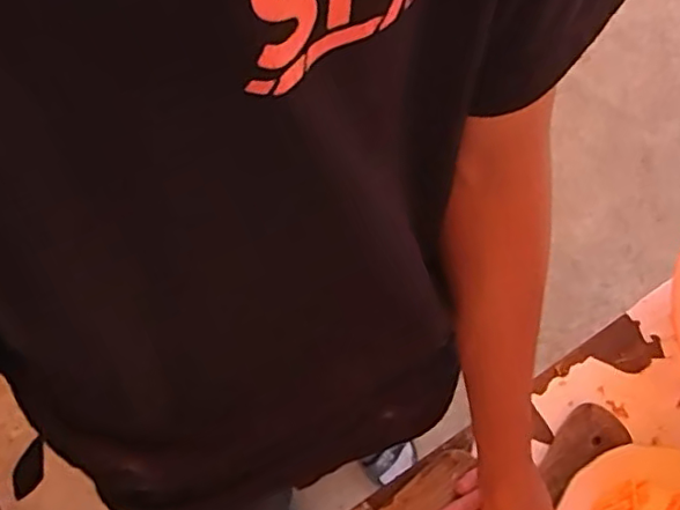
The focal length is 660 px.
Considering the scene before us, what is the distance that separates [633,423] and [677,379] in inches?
2.41

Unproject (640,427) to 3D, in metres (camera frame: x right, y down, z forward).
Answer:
(0.278, 0.158, 0.594)

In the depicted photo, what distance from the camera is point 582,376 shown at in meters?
0.61

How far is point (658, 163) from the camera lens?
143.1 cm

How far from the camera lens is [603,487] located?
1.861 ft

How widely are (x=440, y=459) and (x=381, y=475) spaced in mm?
697

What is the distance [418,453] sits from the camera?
1.26 m

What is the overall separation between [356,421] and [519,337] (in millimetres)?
120

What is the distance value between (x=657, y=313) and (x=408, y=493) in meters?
0.29

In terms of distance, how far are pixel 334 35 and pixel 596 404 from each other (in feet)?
1.70

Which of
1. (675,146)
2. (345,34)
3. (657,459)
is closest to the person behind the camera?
(345,34)

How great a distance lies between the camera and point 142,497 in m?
0.42

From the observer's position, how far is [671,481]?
56.1cm

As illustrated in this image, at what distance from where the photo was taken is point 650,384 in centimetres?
60.4

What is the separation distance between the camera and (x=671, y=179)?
1.42m

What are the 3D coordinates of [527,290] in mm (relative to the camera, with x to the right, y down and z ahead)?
(112, 21, 383)

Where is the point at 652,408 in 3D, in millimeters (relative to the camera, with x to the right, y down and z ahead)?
(292, 143, 597)

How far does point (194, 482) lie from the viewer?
1.376 ft

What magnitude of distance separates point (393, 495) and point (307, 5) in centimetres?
49.5

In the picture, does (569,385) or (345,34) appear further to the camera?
(569,385)

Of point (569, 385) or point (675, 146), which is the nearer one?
point (569, 385)

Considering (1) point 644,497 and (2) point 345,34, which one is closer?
(2) point 345,34

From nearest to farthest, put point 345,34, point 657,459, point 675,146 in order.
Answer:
point 345,34 → point 657,459 → point 675,146
